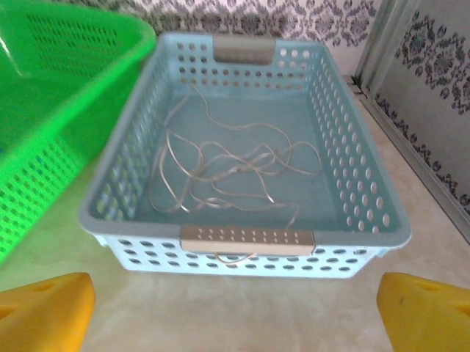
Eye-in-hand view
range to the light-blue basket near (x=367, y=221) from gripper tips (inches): 6
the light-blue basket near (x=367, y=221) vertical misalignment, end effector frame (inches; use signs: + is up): -2
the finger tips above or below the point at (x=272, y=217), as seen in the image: below
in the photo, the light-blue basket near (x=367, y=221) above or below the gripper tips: above
